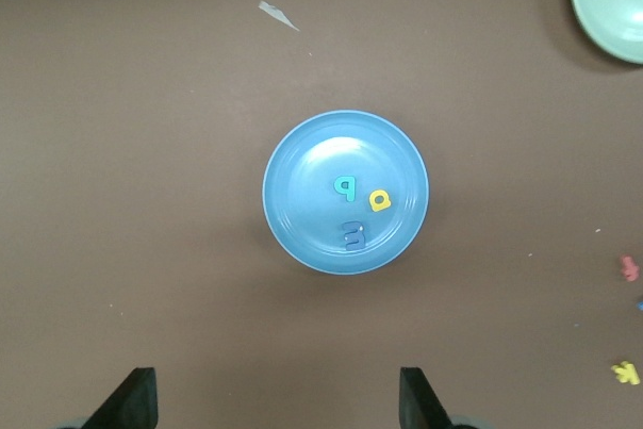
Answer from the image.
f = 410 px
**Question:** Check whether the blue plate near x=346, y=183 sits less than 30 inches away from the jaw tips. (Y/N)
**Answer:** Y.

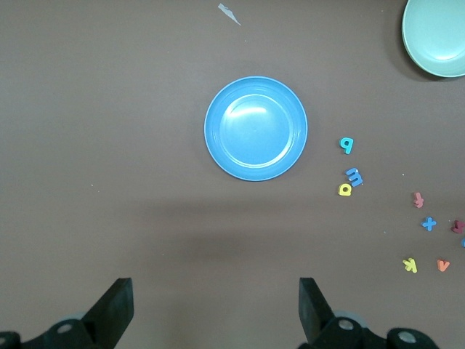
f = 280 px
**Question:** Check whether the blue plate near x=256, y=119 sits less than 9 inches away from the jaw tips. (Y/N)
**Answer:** N.

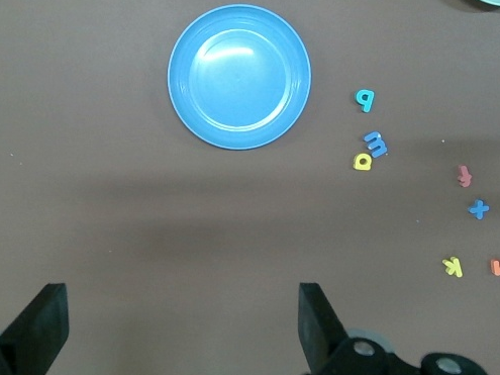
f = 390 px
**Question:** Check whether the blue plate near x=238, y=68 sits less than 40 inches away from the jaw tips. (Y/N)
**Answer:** Y.

